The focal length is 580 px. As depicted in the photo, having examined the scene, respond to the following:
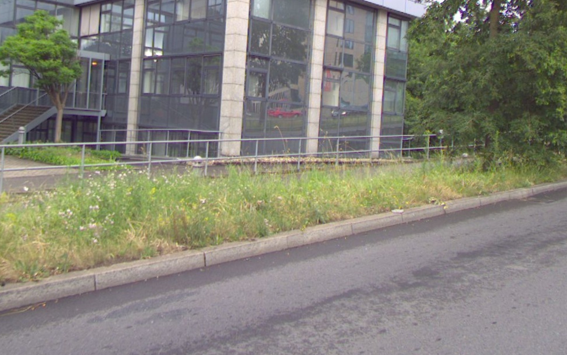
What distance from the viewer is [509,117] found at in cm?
1349

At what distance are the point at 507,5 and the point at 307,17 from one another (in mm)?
12447

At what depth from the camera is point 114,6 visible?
32.1 metres

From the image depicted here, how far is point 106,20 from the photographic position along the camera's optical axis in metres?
31.9

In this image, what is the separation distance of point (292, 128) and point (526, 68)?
46.4 ft

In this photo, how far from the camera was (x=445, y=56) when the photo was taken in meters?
15.6

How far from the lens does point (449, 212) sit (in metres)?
9.20

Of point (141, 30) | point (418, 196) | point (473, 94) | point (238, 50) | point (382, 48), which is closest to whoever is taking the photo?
point (418, 196)

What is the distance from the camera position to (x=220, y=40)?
24.3 m

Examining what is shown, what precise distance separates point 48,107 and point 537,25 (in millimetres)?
23538

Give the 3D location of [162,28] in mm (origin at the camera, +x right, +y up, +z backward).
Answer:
(-5899, 6975, -27328)

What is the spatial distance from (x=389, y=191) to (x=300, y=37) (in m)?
18.4

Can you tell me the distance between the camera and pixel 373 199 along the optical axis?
8.81 meters

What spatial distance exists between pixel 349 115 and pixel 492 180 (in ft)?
60.4

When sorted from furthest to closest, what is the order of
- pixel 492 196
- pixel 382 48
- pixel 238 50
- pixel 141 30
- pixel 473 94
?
pixel 382 48 > pixel 141 30 > pixel 238 50 > pixel 473 94 > pixel 492 196

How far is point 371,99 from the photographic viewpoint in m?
30.8

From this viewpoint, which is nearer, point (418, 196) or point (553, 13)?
point (418, 196)

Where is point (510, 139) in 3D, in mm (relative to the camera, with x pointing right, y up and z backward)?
(4772, 832, -13159)

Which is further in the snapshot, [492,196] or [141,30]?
[141,30]

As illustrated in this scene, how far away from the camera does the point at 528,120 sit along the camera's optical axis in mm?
13040

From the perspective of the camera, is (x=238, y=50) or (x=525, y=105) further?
(x=238, y=50)

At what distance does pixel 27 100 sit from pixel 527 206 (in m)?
28.8

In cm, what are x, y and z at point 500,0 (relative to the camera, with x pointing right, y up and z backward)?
(505, 402, -1412)
